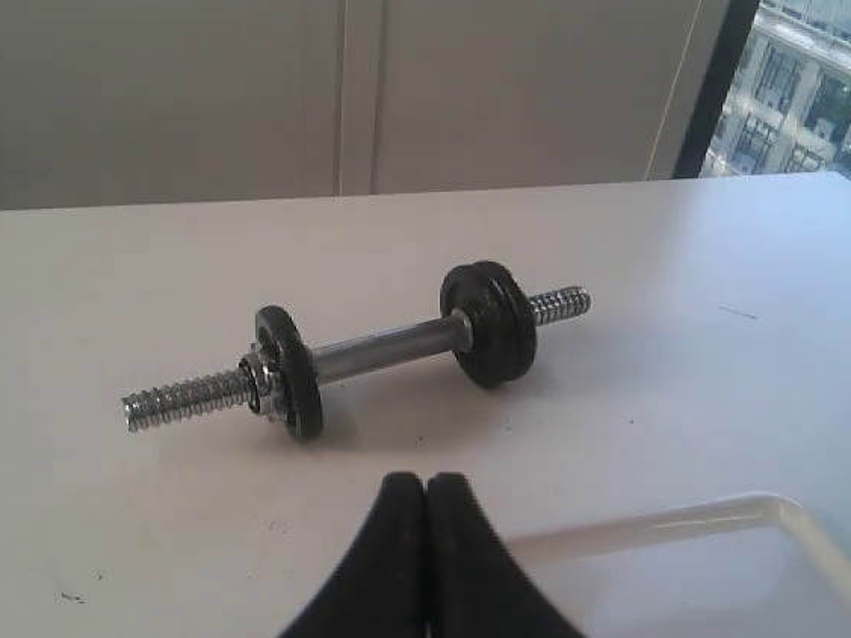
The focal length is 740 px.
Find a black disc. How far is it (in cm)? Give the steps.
Pixel: (484, 291)
Endpoints: (471, 265), (509, 380)
Size in pixels = √((509 - 471)² + (380 - 265)²) = 121 px
Real size ≈ 8.8 cm
Depth = focal length · real size / size in pixels = 740 · 8.8 / 121 = 53.8 cm
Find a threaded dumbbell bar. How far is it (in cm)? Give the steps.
Pixel: (487, 325)
Endpoints: (125, 407), (586, 310)
Size in pixels = √((586 - 125)² + (407 - 310)²) = 471 px
Real size ≈ 34.7 cm
Depth = focal length · real size / size in pixels = 740 · 34.7 / 471 = 54.5 cm
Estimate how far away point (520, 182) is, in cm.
136.2
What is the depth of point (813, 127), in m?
2.208
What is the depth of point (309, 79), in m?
1.112
